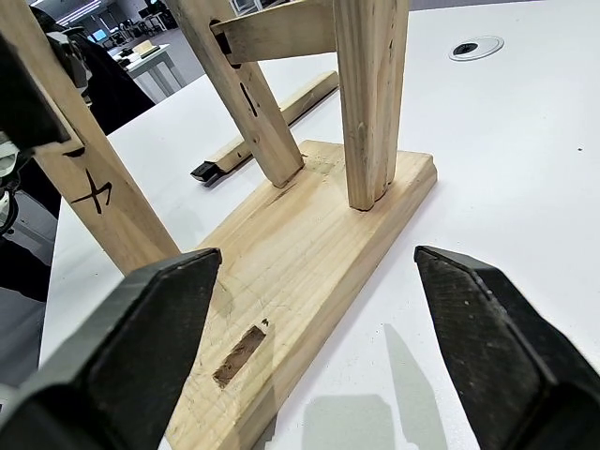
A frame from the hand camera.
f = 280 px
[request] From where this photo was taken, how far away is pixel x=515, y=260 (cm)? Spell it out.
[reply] seventeen centimetres
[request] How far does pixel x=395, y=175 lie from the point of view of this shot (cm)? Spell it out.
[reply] twenty-one centimetres
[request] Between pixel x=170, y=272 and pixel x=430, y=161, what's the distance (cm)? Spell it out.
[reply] twenty centimetres
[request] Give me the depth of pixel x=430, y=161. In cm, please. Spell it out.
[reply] twenty-one centimetres
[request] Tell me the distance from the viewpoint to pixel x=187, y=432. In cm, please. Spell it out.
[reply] fifteen centimetres
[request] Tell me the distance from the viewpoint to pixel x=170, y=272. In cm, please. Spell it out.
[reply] seven centimetres
